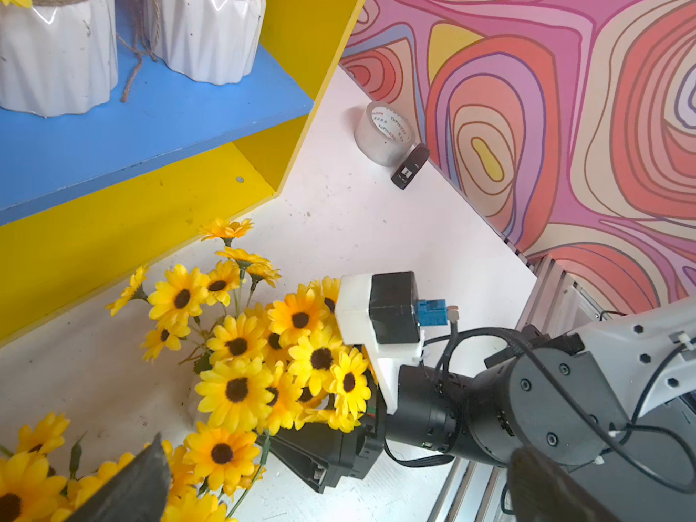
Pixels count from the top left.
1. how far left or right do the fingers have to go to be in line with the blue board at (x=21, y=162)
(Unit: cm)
left 18.2
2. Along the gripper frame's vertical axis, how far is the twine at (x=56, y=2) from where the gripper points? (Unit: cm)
up 12.0
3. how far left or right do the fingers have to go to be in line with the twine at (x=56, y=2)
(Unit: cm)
left 14.5
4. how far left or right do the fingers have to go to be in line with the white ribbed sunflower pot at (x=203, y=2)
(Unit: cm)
left 9.4
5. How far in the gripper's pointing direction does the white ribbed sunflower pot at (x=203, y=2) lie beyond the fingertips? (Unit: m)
0.239
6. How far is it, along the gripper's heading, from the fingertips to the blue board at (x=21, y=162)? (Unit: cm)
14.4
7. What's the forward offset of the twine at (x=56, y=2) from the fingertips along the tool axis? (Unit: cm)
15.8
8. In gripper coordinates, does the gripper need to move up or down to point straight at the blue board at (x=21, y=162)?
up
